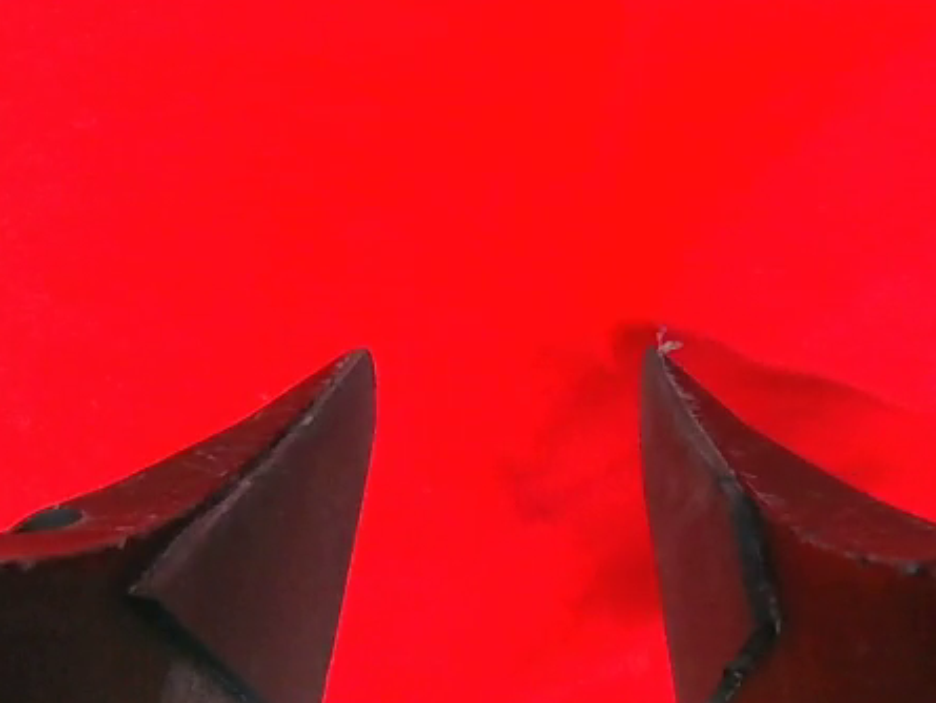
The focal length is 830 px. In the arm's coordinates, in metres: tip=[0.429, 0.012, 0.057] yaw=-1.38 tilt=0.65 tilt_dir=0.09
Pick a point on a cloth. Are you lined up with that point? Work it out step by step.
Cloth: pixel (480, 74)
Spot straight below the gripper: (496, 311)
Error right in the image ~ -0.002 m
Error up in the image ~ 0.051 m
Image right, in the arm's axes = (cos(yaw), sin(yaw)) = (cos(-1.38), sin(-1.38)) = (0.190, -0.982)
Image up, in the arm's axes = (-sin(yaw), cos(yaw)) = (0.982, 0.190)
Move = error right * image right + error up * image up = -0.002 * (0.190, -0.982) + 0.051 * (0.982, 0.190) = (0.050, 0.012) m
Goal = tip + move = (0.429, 0.012) + (0.050, 0.012) = (0.479, 0.024) m
Distance to move = sqrt(0.050**2 + 0.012**2) = 0.051 m
Lined up (within 0.02 m)? 0.051 >= 0.02, so no
